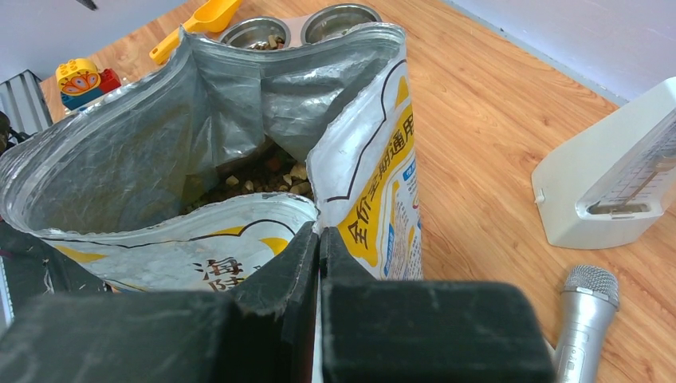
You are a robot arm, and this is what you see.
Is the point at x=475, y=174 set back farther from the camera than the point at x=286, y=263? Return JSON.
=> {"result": true}
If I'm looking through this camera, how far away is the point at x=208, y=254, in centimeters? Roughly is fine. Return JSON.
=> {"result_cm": 17}
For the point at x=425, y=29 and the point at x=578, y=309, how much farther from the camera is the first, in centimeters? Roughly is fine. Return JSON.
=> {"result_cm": 27}
